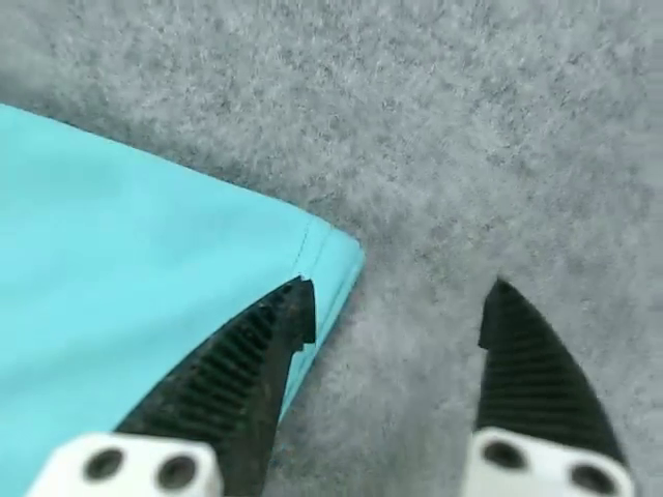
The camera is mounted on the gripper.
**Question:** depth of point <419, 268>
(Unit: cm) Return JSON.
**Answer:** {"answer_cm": 19.7}

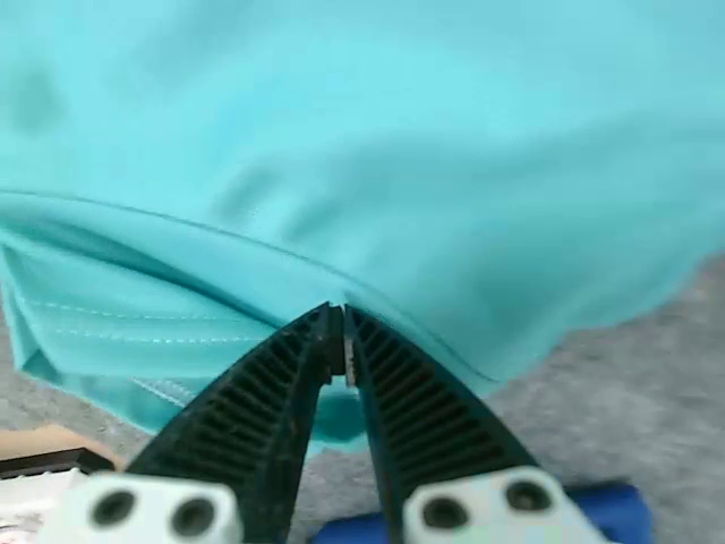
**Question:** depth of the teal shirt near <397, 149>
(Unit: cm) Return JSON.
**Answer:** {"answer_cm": 11.1}

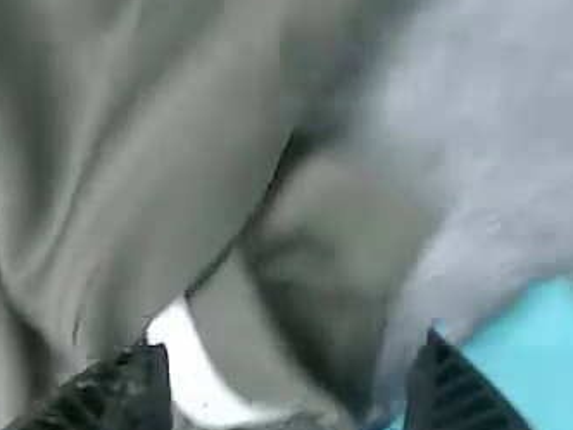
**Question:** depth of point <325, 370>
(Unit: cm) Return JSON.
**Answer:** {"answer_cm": 22.0}

